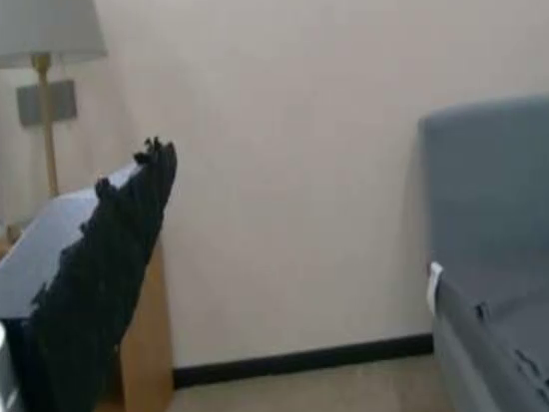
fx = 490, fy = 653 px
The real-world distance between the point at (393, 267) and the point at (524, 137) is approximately 49 cm.
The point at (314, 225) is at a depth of 153 cm.
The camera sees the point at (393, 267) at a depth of 152 cm.
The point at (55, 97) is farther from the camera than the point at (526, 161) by 33 cm.
